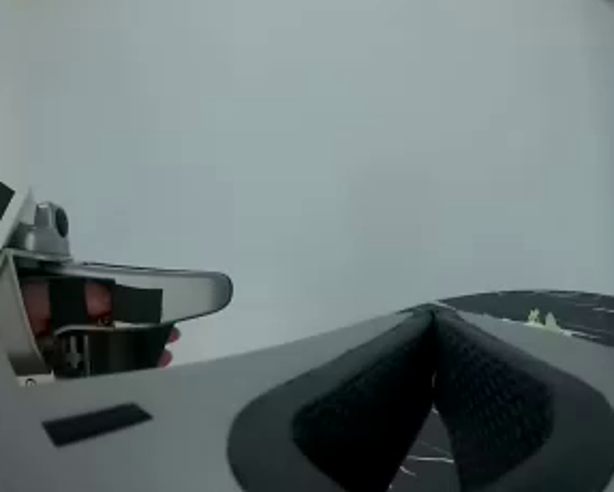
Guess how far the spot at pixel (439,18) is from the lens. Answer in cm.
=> 78
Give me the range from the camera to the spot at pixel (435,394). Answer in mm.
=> 109
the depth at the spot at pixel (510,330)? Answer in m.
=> 0.08
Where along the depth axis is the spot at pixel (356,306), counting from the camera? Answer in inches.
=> 40
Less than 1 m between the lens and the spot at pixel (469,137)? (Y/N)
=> Y
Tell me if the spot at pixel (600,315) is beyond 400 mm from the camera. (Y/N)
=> Y
